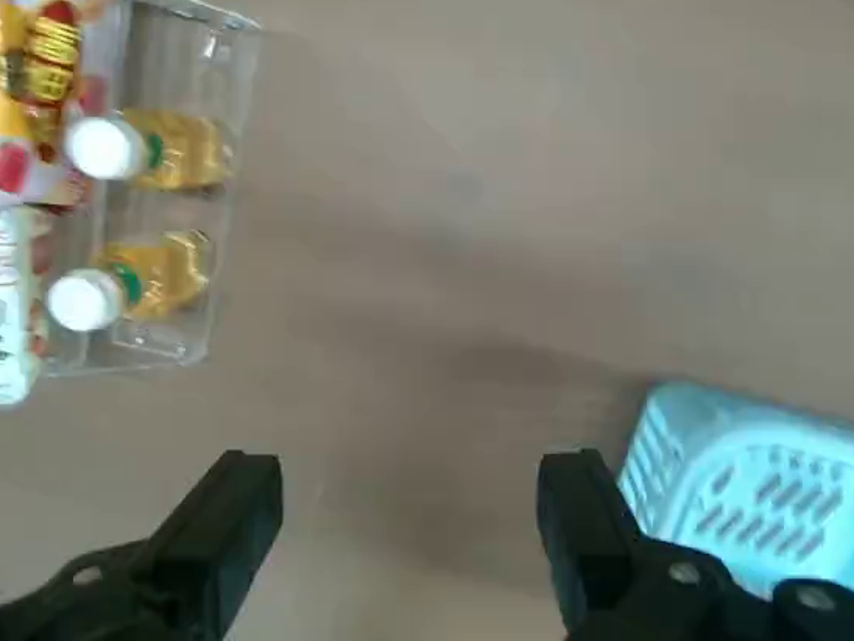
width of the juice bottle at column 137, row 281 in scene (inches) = 2.4
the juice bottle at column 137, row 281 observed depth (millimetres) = 446
